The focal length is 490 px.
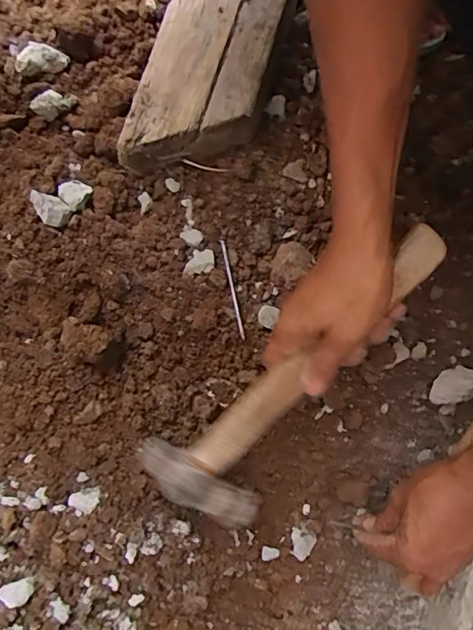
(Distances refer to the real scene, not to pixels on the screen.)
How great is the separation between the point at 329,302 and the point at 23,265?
28.1 centimetres

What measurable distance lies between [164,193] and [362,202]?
0.245 meters

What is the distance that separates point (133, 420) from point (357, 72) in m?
0.347

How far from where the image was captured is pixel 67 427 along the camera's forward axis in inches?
18.35

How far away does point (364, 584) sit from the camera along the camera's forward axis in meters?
0.506

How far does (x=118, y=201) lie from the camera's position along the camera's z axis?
50.7cm

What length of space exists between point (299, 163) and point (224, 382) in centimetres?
23.9

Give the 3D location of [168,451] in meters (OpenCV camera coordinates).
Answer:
(-0.057, 0.115, 0.415)

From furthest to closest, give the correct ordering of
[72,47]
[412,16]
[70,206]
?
1. [72,47]
2. [70,206]
3. [412,16]

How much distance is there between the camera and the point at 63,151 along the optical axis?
53.4 centimetres

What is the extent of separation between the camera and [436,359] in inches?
20.16

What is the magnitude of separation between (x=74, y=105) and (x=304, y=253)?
305 millimetres

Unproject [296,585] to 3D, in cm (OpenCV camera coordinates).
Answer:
(6.0, 26.9, 49.1)

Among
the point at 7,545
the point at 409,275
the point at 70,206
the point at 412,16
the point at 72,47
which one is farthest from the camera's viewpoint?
the point at 72,47

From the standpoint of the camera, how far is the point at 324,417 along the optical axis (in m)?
0.517

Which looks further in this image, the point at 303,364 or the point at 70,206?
the point at 70,206

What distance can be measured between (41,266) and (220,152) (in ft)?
0.709

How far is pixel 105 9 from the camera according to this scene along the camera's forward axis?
57.2cm

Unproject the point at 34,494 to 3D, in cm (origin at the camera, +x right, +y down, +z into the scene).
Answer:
(-17.5, 15.5, 42.5)

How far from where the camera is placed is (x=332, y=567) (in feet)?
1.647

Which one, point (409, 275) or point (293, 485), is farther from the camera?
point (293, 485)

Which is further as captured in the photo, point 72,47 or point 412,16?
point 72,47

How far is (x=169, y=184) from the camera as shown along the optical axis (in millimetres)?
511
